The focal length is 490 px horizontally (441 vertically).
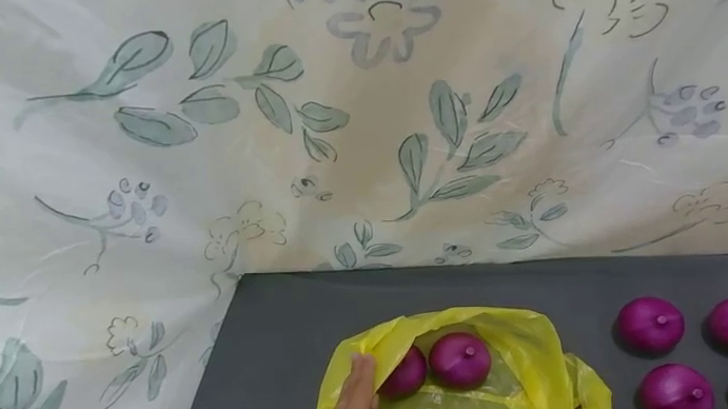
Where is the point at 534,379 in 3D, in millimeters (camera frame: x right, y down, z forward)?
(197, 224, 530)

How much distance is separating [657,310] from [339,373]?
0.382m

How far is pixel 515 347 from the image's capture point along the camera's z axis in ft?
1.905

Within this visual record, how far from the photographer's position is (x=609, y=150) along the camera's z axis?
522 mm

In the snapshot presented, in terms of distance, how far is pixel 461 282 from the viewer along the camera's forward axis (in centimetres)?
76.1

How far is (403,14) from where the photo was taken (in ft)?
1.388

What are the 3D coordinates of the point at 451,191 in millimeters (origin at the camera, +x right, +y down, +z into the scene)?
(102, -17, 578)

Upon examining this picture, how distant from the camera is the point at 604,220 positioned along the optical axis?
598mm

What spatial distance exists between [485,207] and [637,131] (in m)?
0.191

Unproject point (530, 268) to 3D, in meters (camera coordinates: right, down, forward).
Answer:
(0.243, 0.102, 0.693)

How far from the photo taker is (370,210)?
25.38 inches

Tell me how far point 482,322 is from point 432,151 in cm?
24.9

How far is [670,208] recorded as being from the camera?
56.5cm

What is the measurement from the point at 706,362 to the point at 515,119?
40.4 cm

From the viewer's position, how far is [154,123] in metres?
0.479

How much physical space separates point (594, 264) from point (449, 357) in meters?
0.284

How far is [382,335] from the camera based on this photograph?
55.0 centimetres

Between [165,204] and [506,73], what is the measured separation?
365 millimetres
